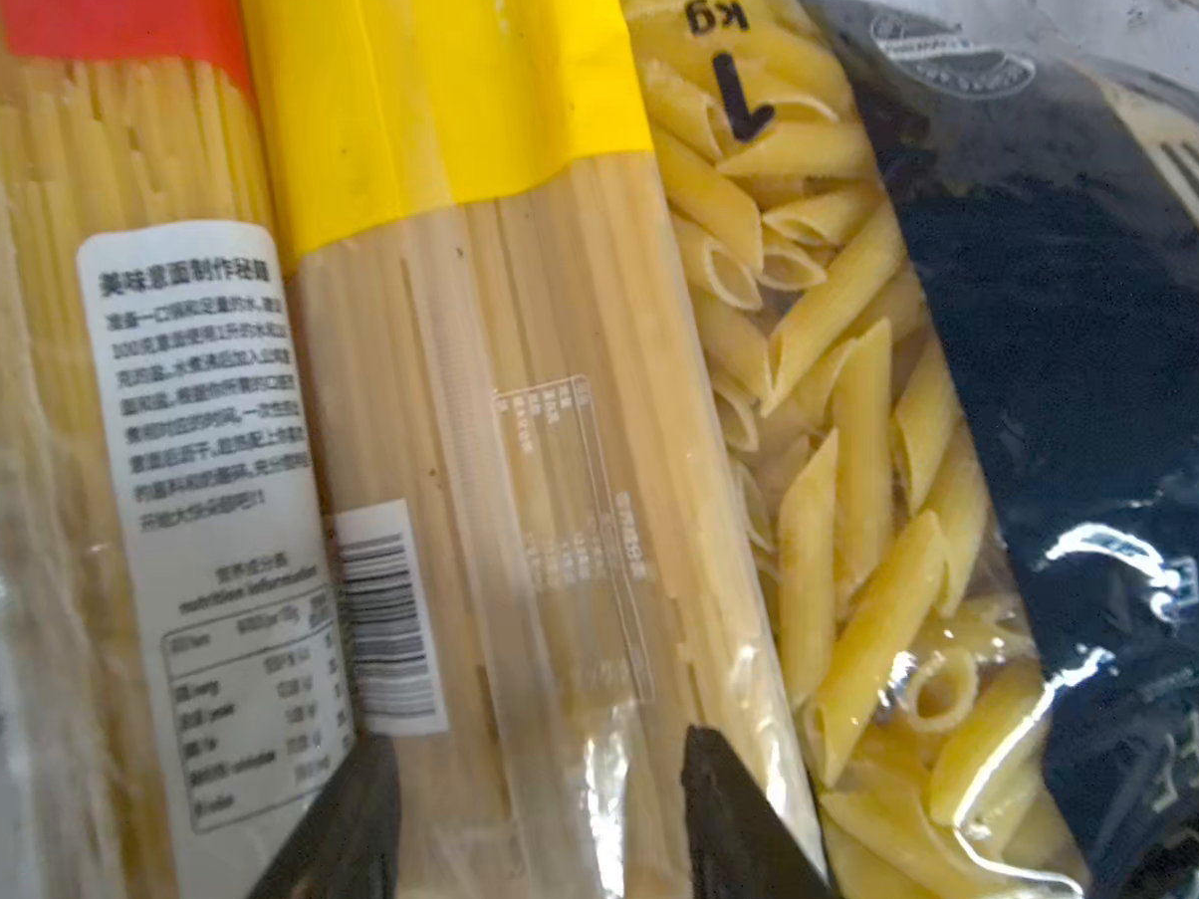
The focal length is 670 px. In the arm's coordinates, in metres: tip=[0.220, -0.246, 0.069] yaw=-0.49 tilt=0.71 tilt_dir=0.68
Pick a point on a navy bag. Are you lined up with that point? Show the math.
Navy bag: pixel (1103, 305)
Going straight down, the gripper lands at: (491, 729)
Gap right in the picture ≈ 0.117 m
Gap up in the picture ≈ 0.072 m
Picture right, in the arm's axes = (cos(yaw), sin(yaw)) = (cos(-0.49), sin(-0.49)) = (0.882, -0.471)
Picture up, in the arm's axes = (-sin(yaw), cos(yaw)) = (0.471, 0.882)
Move = gap right × picture right + gap up × picture up = 0.117 × (0.882, -0.471) + 0.072 × (0.471, 0.882) = (0.137, 0.008) m
Goal = tip + move = (0.220, -0.246) + (0.137, 0.008) = (0.357, -0.238) m
Length of the move = √(0.137² + 0.008²) = 0.137 m
Lined up (within 0.02 m)? 0.137 ≥ 0.02, so no
